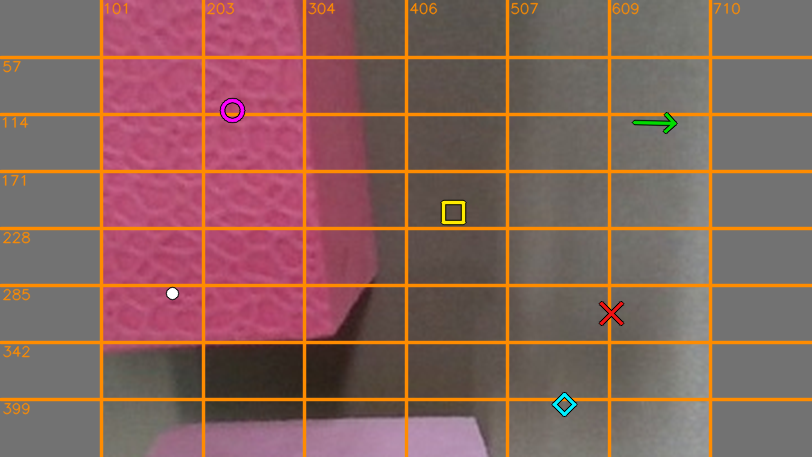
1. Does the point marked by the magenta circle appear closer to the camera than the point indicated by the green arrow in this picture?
Yes
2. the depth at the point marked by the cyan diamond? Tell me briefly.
17.7 cm, roughly.
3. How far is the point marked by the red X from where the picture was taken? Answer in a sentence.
I'd estimate 17.4 cm.
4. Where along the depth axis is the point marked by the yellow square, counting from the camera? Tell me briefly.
Looks like 18.0 cm.
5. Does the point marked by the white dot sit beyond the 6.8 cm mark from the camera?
Yes
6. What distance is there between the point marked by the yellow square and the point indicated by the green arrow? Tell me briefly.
Best guess: 4.6 cm.
